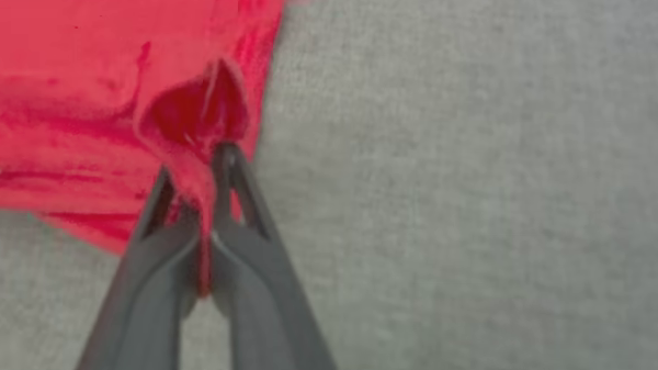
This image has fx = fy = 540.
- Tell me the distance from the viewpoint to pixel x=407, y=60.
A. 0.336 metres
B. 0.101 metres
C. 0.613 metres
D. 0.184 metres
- D
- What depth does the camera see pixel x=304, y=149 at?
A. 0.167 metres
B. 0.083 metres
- A
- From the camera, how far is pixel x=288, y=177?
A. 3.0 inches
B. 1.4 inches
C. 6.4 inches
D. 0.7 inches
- C
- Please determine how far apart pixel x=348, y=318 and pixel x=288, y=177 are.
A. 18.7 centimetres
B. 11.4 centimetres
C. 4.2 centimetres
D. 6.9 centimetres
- C
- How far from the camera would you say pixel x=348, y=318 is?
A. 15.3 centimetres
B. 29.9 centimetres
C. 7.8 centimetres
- A
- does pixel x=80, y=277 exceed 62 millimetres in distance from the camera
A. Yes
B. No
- A
